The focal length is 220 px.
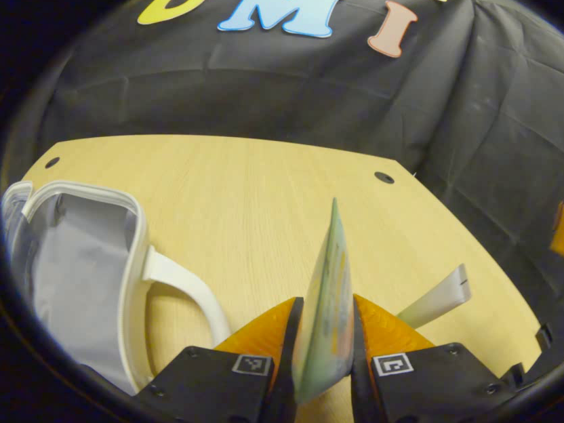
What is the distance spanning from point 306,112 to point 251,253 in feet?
2.060

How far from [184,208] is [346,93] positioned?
2.260 feet

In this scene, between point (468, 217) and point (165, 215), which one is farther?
point (468, 217)

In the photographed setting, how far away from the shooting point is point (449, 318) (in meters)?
0.202

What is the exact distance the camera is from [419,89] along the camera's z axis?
57.4 cm

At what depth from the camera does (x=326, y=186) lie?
0.436m

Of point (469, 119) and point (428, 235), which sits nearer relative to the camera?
point (428, 235)

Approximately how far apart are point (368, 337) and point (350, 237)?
246 mm

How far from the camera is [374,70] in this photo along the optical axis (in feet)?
1.936

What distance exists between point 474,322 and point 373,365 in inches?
12.32

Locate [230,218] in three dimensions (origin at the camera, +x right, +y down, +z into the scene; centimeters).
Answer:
(-7.7, 1.2, 31.3)

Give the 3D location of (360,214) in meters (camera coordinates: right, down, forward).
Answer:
(0.143, 0.007, 0.375)

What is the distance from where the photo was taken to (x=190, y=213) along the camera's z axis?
305 mm

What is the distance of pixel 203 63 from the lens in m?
0.536

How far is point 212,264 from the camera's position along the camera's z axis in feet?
0.796

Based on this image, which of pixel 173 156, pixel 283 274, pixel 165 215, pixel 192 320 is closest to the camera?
pixel 192 320

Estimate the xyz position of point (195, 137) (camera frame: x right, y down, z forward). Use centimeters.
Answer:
(-24.9, -22.5, 54.1)

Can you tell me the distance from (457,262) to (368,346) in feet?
1.186

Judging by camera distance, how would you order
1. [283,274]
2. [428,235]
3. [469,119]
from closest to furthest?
[283,274], [428,235], [469,119]

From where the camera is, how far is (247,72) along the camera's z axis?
580 mm

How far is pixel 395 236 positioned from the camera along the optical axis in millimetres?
334

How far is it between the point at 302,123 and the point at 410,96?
0.440 metres

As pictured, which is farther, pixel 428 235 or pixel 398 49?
pixel 398 49
